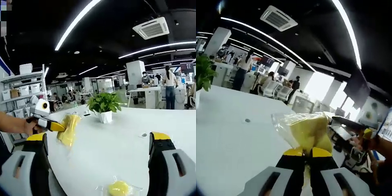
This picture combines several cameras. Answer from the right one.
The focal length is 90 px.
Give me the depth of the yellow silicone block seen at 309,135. 105 mm
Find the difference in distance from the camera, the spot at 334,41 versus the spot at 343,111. 859 mm
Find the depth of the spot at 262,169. 239 mm
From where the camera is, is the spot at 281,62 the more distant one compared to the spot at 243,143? yes
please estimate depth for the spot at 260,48 4867 mm
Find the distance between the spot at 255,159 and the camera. 270 mm
